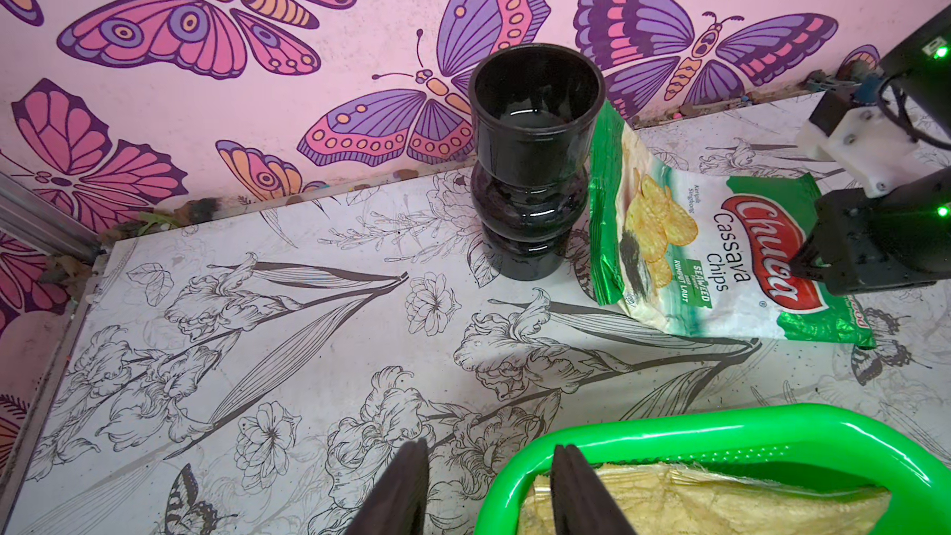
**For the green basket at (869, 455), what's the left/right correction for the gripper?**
right by 210 millimeters

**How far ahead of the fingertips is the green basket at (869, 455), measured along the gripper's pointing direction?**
around 68 millimeters

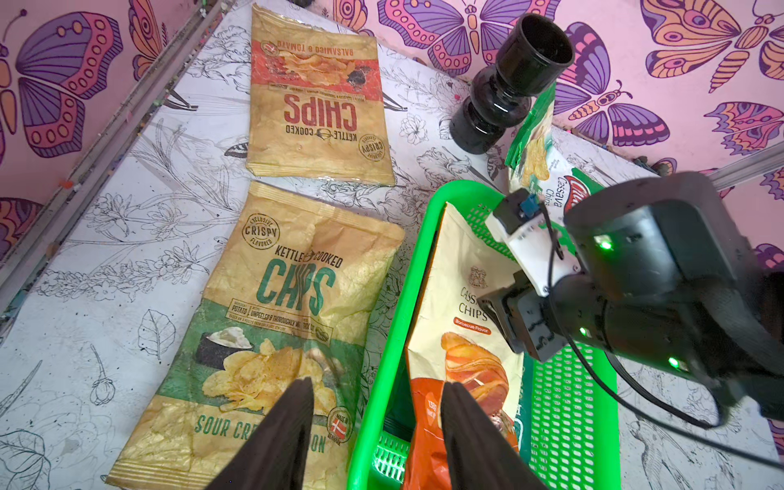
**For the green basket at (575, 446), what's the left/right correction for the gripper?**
right by 214 millimeters

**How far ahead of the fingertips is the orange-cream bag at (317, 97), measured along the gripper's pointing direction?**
around 415 millimeters

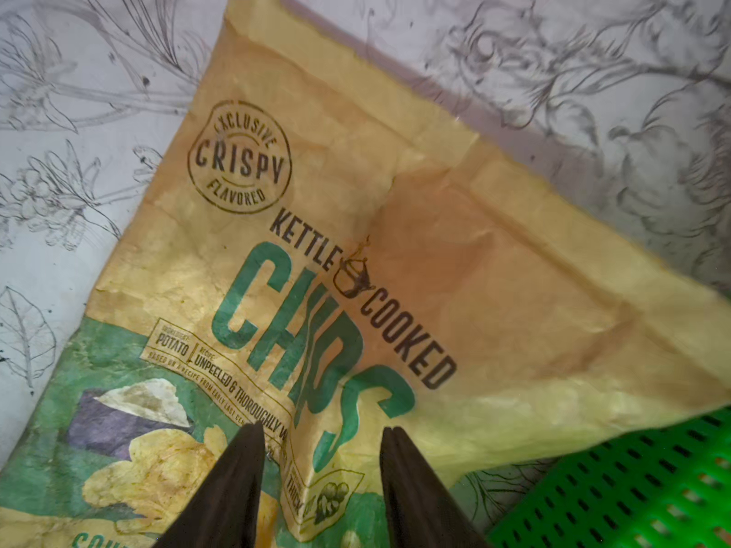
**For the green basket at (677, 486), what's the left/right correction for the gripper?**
right by 125 millimeters

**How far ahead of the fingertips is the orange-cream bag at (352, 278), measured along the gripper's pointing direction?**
around 50 millimeters

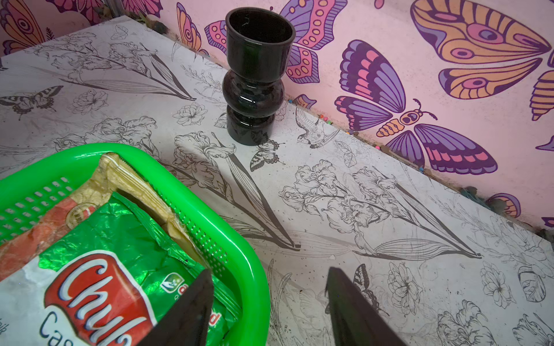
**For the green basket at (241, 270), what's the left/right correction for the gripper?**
left by 30 millimeters

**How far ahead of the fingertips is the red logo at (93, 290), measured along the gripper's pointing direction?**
around 39 millimeters

